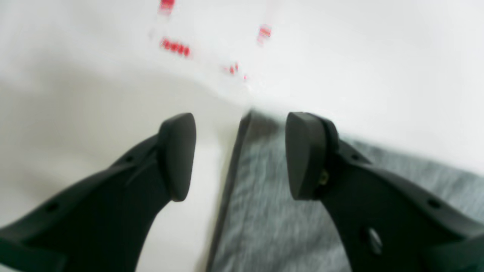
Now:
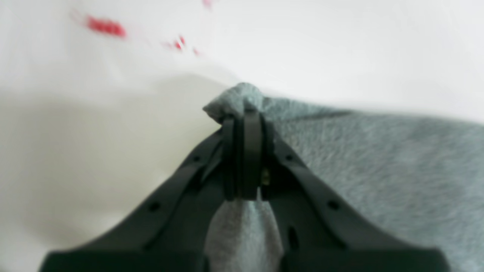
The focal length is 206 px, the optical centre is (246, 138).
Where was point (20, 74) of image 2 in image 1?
[94, 73]
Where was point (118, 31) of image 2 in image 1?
[185, 51]
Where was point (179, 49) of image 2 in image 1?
[232, 73]
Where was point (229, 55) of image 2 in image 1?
[273, 85]
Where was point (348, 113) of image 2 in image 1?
[363, 145]
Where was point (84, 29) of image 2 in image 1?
[155, 45]
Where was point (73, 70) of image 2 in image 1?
[141, 77]
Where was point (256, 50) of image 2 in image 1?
[295, 84]
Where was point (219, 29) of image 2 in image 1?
[268, 63]
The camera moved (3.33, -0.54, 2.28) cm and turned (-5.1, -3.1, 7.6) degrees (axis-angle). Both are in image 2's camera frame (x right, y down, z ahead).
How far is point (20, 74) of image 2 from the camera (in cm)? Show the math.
Same point in image 1: (94, 73)
Lens distortion: too large to triangulate
Depth by eye ≈ 12.4 cm
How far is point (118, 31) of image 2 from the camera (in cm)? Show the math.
Same point in image 1: (185, 51)
Lens distortion: small
Without the rotation = (185, 51) rotated by (5.1, 3.1, -7.6) degrees = (182, 39)
Parallax in x = 182 - 118 = 64 px
Pixels from centre = 182 - 246 = -64 px
Depth = (focal length × move right - pixels from centre × move ahead) / parallax = (206 × 3.33 - (-64) × 2.28) / 64 = (685.98 - (-145.92)) / 64 = 831.9 / 64 = 13.0 cm
